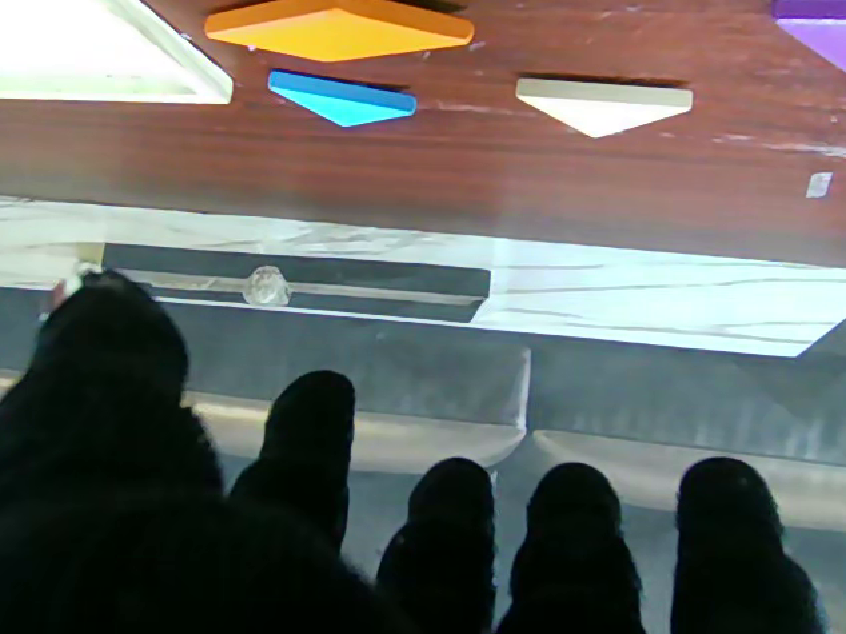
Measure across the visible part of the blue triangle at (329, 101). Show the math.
Real size ~ 6.0 cm
Opposite edges: (274, 92), (408, 115)
Size in pixels = sqrt((408 - 274)**2 + (115 - 92)**2) = 136 px
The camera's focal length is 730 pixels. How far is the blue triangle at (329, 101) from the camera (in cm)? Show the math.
Depth = focal length * real size / size in pixels = 730 * 6.0 / 136 = 32.2 cm
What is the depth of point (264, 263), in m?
0.680
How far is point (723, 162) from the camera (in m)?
0.359
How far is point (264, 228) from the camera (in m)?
0.671
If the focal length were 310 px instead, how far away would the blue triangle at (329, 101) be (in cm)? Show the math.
Depth = focal length * real size / size in pixels = 310 * 6.0 / 136 = 13.7 cm
